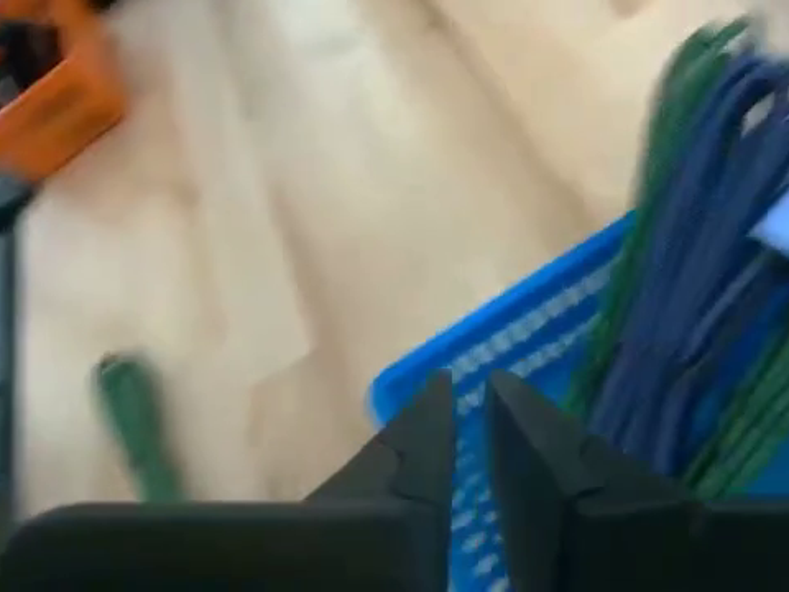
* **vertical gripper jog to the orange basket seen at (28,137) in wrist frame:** 0.033 metres up
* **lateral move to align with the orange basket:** 0.282 metres to the left
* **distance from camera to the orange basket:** 0.363 metres
